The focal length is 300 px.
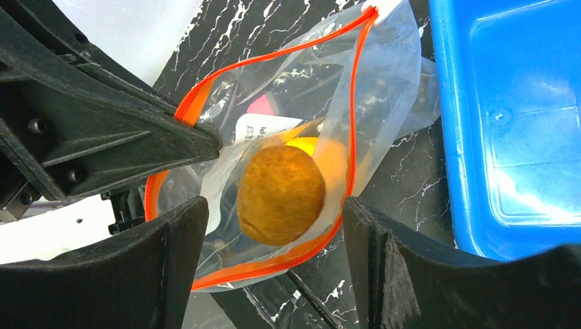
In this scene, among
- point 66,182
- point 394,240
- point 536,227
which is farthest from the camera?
point 536,227

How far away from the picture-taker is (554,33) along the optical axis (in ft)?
1.004

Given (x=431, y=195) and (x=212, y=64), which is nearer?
(x=431, y=195)

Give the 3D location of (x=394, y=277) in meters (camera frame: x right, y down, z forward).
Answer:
(0.029, 0.031, 0.082)

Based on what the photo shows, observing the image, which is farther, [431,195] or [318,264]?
[318,264]

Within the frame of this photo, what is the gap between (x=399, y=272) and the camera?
7.8 cm

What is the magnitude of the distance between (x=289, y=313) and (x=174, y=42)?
52.3 cm

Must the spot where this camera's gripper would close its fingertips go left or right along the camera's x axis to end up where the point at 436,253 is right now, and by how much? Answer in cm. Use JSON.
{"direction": "right", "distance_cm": 4.6}

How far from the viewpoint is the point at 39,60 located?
0.116 meters

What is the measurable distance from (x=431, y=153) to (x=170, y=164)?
0.981 feet

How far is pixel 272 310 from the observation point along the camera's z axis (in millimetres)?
420

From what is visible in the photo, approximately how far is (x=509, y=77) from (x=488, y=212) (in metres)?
0.150

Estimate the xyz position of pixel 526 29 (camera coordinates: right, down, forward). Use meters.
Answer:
(0.255, -0.149, 0.317)

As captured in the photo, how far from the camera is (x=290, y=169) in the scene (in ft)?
0.491

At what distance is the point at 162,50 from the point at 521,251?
2.100 feet

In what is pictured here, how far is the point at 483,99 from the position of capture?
1.082 ft

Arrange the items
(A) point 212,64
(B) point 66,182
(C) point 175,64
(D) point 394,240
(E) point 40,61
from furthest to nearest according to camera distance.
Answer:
1. (C) point 175,64
2. (A) point 212,64
3. (B) point 66,182
4. (E) point 40,61
5. (D) point 394,240

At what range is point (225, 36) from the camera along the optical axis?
1.691ft

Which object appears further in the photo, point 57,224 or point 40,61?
point 57,224

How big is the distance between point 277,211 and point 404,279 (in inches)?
3.29

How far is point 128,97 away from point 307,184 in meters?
0.094

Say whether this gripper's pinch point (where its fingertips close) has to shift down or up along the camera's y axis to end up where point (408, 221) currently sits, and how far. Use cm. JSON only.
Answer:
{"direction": "down", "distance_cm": 4.7}

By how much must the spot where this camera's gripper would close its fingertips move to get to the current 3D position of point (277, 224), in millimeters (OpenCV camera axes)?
(1, 12, 4)

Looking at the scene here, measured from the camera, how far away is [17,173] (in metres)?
0.138

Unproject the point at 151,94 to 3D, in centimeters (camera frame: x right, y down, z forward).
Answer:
(-6.9, -3.6, 14.7)

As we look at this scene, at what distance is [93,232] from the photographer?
349mm

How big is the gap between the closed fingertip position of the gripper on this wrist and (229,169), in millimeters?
41
